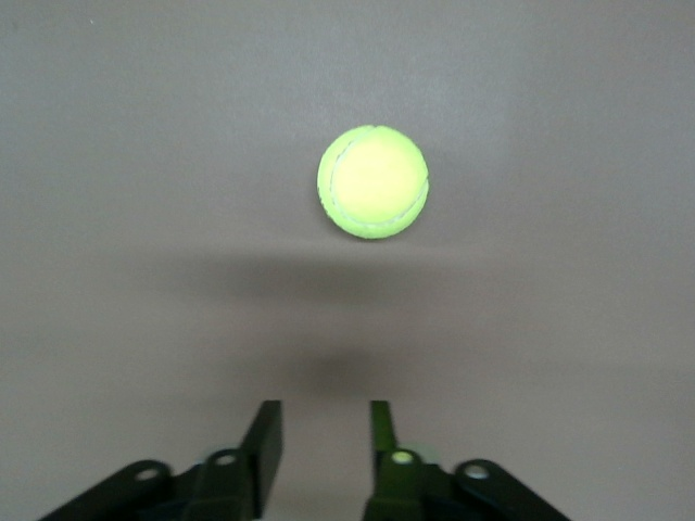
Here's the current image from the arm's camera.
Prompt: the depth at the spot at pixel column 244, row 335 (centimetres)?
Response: About 29.4 cm.

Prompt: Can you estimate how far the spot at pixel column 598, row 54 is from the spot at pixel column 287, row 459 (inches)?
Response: About 13.7 in.

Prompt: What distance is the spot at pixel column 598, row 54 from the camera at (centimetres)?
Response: About 26.3 cm.

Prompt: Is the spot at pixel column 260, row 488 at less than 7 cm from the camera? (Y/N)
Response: N.

